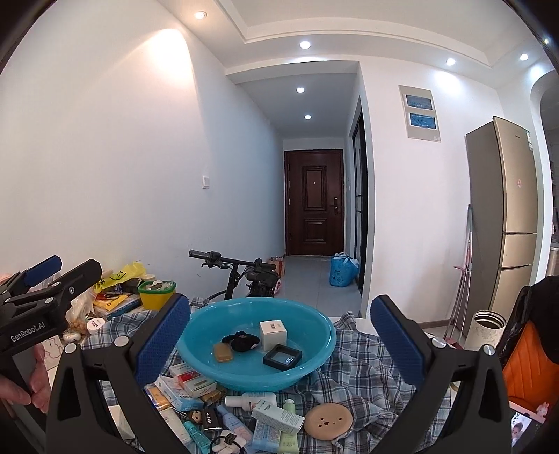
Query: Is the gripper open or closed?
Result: The gripper is open.
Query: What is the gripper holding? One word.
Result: Nothing
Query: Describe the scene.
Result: A teal bowl holding a few small items sits on a plaid cloth, with many assorted objects spread around it. Behind it is a white-walled room with a tall fridge on the right and a hallway leading to a dark door. A black bicycle stands near the hallway, and dark gripper fingers reach in from the bottom of the view.
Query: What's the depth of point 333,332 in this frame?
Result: Depth: 40.7 cm.
